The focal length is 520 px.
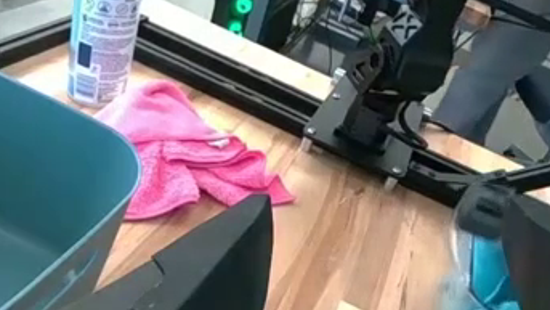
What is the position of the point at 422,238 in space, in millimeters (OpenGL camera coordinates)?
(156, -88, -536)

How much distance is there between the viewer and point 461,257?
39.3 cm

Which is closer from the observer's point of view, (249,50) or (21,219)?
(21,219)

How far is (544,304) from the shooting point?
84 millimetres

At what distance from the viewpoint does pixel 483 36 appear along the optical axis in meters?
1.654

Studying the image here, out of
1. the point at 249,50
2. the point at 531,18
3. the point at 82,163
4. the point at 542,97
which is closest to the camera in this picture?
the point at 82,163

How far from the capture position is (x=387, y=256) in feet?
1.647

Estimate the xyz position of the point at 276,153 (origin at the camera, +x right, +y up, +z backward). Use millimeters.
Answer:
(4, 2, -589)

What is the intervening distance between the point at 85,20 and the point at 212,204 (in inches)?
8.32

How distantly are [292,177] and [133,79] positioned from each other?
0.224 m

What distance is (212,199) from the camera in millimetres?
500

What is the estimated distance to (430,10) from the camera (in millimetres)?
503

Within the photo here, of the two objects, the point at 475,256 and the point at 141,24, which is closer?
the point at 475,256

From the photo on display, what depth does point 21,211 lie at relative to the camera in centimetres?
39.7

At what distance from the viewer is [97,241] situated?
29.4 cm

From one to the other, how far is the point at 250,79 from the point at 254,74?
0.011 metres

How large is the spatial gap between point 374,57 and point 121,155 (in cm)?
31.8

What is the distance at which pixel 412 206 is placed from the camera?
22.70 inches

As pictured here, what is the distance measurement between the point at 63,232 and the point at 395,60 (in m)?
0.346

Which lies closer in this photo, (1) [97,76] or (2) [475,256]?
(2) [475,256]

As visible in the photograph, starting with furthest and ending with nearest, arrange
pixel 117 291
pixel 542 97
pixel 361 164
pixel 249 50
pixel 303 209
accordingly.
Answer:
1. pixel 542 97
2. pixel 249 50
3. pixel 361 164
4. pixel 303 209
5. pixel 117 291

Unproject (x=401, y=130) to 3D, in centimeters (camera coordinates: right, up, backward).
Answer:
(15.6, 3.0, -62.1)

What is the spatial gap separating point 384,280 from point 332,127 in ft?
0.675
